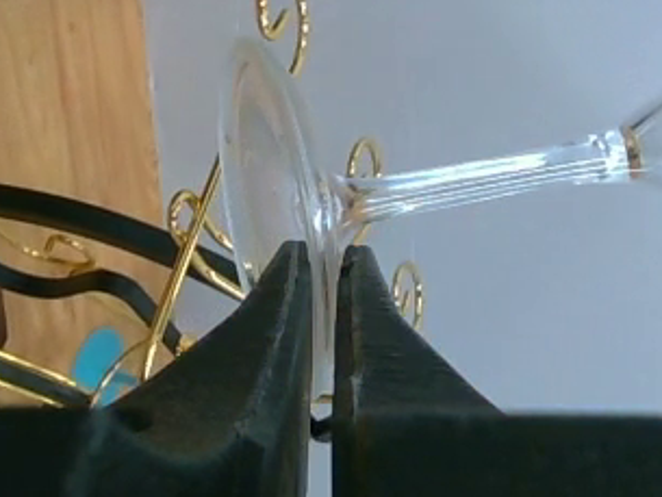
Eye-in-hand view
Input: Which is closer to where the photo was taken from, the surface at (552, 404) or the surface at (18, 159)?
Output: surface at (18, 159)
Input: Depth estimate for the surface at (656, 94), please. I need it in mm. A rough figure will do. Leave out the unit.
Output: 600
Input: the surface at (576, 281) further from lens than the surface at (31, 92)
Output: yes
